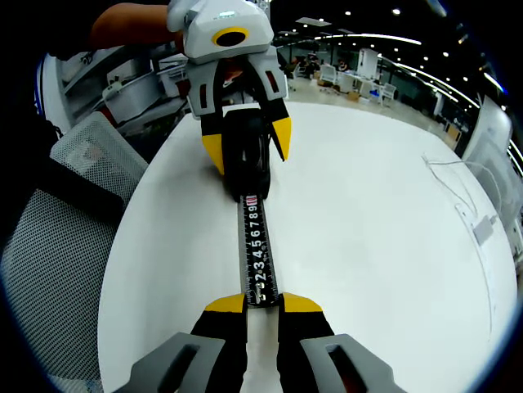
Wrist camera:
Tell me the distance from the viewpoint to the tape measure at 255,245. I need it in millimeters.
143 mm.
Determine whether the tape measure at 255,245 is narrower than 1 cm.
No.
